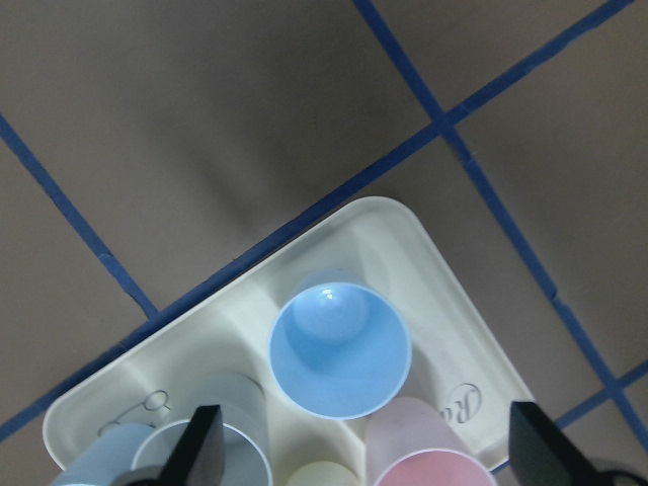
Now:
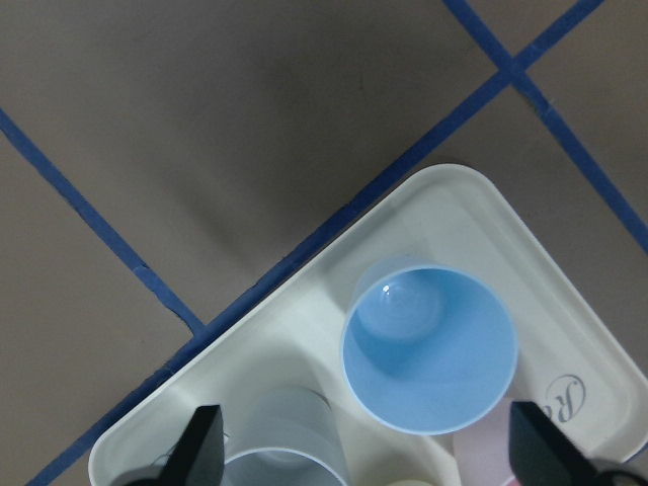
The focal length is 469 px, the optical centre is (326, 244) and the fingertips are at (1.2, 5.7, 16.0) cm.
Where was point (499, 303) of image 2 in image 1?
[402, 322]
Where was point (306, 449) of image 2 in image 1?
[238, 426]
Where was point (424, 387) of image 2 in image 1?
[338, 381]
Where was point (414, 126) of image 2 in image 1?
[356, 160]
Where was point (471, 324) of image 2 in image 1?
[382, 334]
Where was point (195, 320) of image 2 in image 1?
[151, 306]
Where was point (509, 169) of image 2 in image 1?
[432, 207]
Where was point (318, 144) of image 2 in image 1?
[273, 165]
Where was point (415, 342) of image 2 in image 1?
[340, 344]
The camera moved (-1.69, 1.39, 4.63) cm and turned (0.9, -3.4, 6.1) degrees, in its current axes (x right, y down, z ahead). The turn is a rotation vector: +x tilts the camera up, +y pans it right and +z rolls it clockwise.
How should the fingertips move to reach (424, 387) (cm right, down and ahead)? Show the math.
Same point in image 1: (338, 381)
Lens distortion: small
Without the rotation = (338, 381) rotated by (-0.9, 3.4, -6.1) degrees = (381, 386)
Parallax in x = 381 - 424 = -43 px
Pixels from centre = 381 - 326 = 55 px
Depth = (focal length * move right - pixels from centre * move ahead) / parallax = (469 * (-1.69) - 55 * 4.63) / (-43) = (-792.61 - 254.65) / (-43) = -1047.26 / (-43) = 24.4 cm
Right of the camera = (x - centre x) * depth / focal length = (424 - 326) * 24.4 / 469 = 5.1 cm
Down from the camera = (y - centre y) * depth / focal length = (387 - 244) * 24.4 / 469 = 7.4 cm
From the fingertips = (right, down, depth) - fingertips = (5.1, 7.4, 24.4) - (1.2, 5.7, 16.0) = (3.9, 1.7, 8.4) cm
Is that point where the fingertips would close? no
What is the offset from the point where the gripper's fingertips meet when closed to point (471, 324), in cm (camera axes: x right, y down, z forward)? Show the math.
Same point in image 1: (382, 334)
Lens distortion: small
Without the rotation = (382, 334) rotated by (-0.9, 3.4, -6.1) degrees = (420, 335)
Parallax in x = 420 - 471 = -51 px
Pixels from centre = 420 - 326 = 94 px
Depth = (focal length * move right - pixels from centre * move ahead) / parallax = (469 * (-1.69) - 94 * 4.63) / (-51) = (-792.61 - 435.22) / (-51) = -1227.83 / (-51) = 24.1 cm
Right of the camera = (x - centre x) * depth / focal length = (471 - 326) * 24.1 / 469 = 7.5 cm
Down from the camera = (y - centre y) * depth / focal length = (324 - 244) * 24.1 / 469 = 4.1 cm
From the fingertips = (right, down, depth) - fingertips = (7.5, 4.1, 24.1) - (1.2, 5.7, 16.0) = (6.3, -1.6, 8.1) cm
Is that point where the fingertips would close? no
